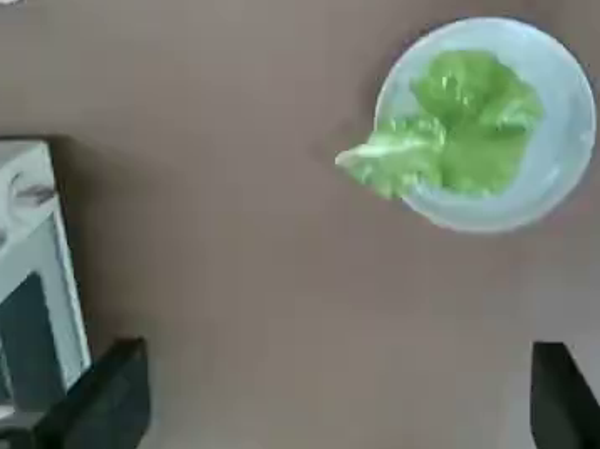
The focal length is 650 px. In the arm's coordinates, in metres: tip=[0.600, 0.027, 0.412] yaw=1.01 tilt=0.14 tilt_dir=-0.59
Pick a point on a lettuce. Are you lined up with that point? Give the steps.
Lettuce: at (461, 128)
Going straight down, the gripper lands at: (378, 71)
Offset right in the picture: about 0.069 m
Offset up in the picture: about -0.045 m
Picture right, in the arm's axes = (cos(yaw), sin(yaw)) = (cos(1.01), sin(1.01)) = (0.532, 0.847)
Picture up, in the arm's axes = (-sin(yaw), cos(yaw)) = (-0.847, 0.532)
Move = offset right * picture right + offset up * picture up = 0.069 * (0.532, 0.847) + (-0.045) * (-0.847, 0.532) = (0.075, 0.035) m
Target = tip + move = (0.600, 0.027) + (0.075, 0.035) = (0.675, 0.062) m
Distance to move = sqrt(0.075^2 + 0.035^2) = 0.083 m
Lined up (within 0.02 m)? 0.083 >= 0.02, so no
